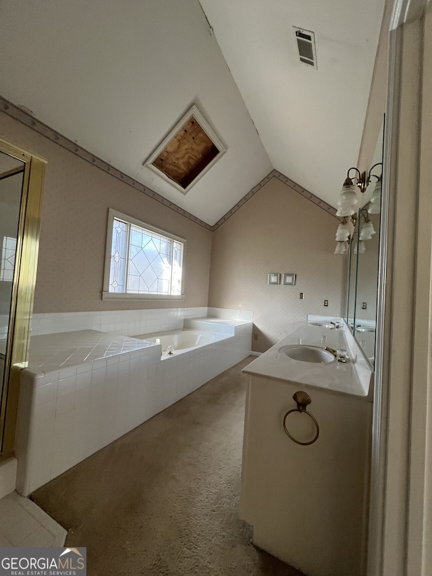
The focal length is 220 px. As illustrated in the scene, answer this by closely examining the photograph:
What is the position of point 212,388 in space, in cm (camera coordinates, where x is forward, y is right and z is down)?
(269, -4, 122)

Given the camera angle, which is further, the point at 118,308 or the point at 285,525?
the point at 118,308

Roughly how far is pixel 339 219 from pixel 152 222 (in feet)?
9.58

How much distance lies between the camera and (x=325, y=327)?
2.91 meters

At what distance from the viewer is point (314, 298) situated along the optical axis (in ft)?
12.3

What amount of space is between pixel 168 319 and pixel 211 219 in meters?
2.15

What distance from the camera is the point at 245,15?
5.19 feet

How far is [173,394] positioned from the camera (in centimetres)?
228

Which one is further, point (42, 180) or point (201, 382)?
point (201, 382)

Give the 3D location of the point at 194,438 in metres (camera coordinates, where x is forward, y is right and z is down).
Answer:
(1.76, -0.17, 1.20)

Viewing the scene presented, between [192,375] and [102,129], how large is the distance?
2.79 metres

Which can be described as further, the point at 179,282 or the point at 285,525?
the point at 179,282

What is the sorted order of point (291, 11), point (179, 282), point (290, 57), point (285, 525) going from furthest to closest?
1. point (179, 282)
2. point (290, 57)
3. point (291, 11)
4. point (285, 525)

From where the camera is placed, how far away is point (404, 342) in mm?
560

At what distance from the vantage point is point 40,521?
1.10 m

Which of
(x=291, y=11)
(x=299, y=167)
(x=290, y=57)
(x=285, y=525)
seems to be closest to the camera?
(x=285, y=525)

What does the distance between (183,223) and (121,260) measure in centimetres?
139

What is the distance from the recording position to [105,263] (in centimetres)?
267

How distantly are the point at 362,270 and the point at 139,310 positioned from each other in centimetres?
266

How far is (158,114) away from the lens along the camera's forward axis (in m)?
2.36

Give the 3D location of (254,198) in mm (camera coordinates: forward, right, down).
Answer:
(4238, 741, -1701)

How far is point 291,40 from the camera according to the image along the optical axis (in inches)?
59.0

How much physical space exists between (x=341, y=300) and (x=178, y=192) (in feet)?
10.1
